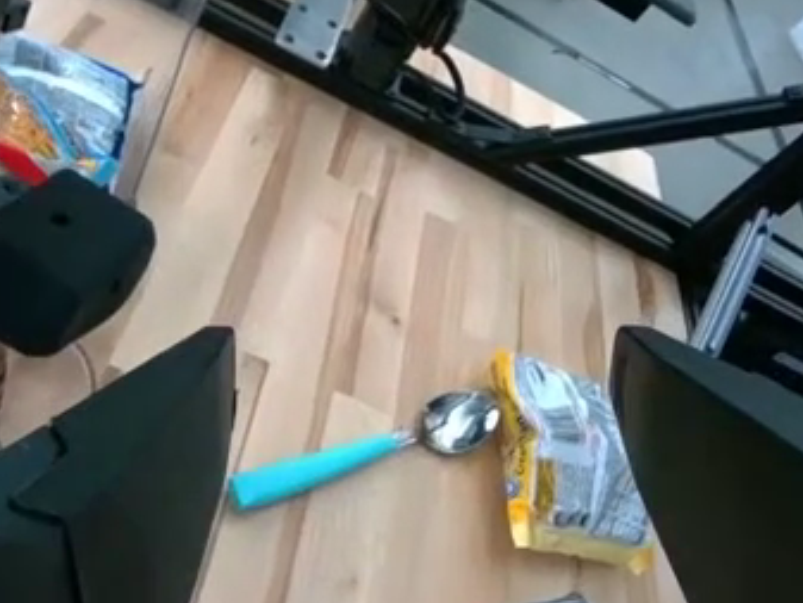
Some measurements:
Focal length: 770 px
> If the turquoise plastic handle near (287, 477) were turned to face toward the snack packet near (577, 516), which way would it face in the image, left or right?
right
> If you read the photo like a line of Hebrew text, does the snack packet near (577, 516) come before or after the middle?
before
